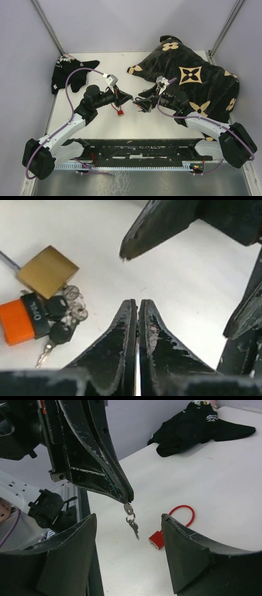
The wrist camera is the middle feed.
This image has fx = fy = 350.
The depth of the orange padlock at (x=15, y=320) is 347 mm.
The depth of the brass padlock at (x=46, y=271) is 387 mm.
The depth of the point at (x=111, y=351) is 92 mm.
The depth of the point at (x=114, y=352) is 91 mm.
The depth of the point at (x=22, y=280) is 380 mm.
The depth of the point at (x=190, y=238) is 524 mm.
